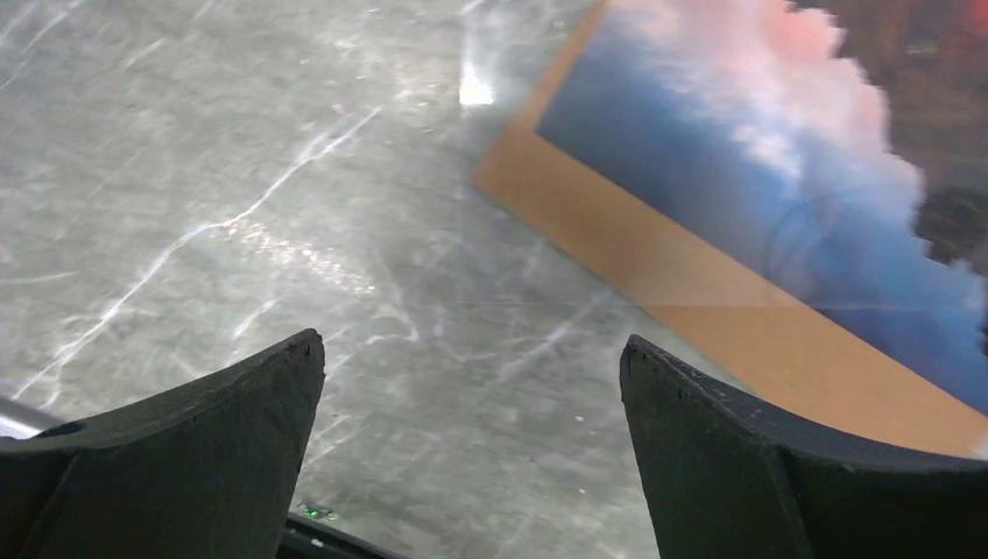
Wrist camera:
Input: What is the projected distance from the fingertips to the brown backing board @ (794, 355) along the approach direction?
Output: ~4.9 centimeters.
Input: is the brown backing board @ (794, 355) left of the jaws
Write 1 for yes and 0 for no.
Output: 0
